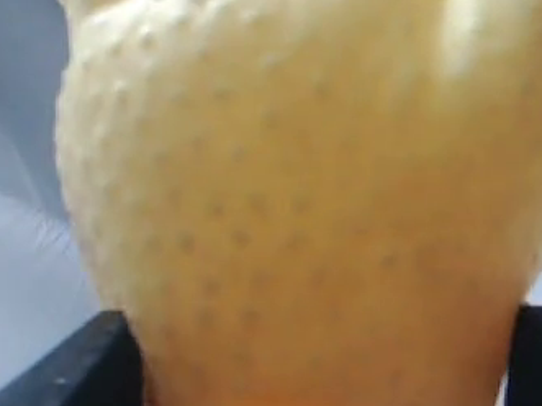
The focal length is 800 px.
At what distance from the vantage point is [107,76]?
104 mm

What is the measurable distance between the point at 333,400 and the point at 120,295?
0.03 metres

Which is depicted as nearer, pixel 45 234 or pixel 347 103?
pixel 347 103

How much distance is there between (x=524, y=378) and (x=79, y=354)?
0.06m

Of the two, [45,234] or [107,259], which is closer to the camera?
[107,259]

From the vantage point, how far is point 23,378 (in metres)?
0.10

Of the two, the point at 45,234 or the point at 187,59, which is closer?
the point at 187,59

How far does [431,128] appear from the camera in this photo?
0.09 metres

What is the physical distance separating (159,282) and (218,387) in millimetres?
15

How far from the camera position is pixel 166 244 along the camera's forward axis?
101mm

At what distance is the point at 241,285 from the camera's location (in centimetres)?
9.8

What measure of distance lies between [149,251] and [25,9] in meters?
0.82

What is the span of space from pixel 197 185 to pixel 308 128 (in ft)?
0.05

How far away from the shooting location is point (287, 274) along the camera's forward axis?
0.10 meters

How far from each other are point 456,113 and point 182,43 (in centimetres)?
3.4

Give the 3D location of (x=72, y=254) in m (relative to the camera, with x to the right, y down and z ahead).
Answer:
(-0.192, 0.050, 0.800)

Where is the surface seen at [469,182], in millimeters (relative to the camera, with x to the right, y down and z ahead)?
(23, -2, 94)

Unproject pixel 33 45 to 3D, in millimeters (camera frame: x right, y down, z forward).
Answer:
(-246, -164, 853)

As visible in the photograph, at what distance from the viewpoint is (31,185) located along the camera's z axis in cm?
80.0

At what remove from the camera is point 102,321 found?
0.11m

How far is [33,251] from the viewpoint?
779mm
